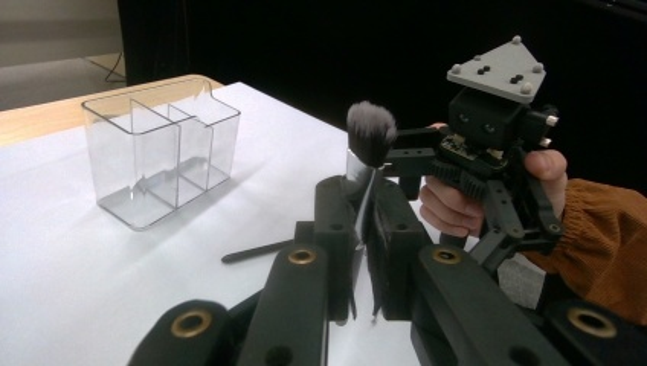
camera to the thin black stick at (255, 250) distance pls
I need it in cm. Reply in plain English.
Answer: In camera coordinates, the thin black stick at (255, 250) has a depth of 30.8 centimeters.
how far between the thin black stick at (255, 250) and pixel (136, 63)
I need it in cm. Reply in plain English.
Answer: The Euclidean distance from the thin black stick at (255, 250) to pixel (136, 63) measures 124.6 centimeters.
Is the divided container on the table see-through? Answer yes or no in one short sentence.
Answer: Yes, the divided container is see-through.
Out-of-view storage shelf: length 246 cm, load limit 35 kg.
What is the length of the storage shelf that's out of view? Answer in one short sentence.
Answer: The storage shelf is 246 cm long.
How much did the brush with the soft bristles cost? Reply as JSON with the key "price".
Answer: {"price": "can't tell from the photo"}
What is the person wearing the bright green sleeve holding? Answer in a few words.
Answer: The sleeve is orange-brown; a black gripper device.
